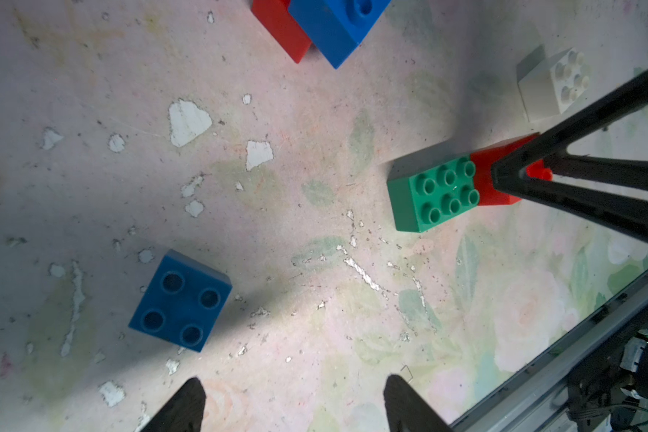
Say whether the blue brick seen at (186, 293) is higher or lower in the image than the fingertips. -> higher
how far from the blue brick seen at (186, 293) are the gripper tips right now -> approx 2.2 inches
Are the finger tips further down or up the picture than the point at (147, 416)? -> up
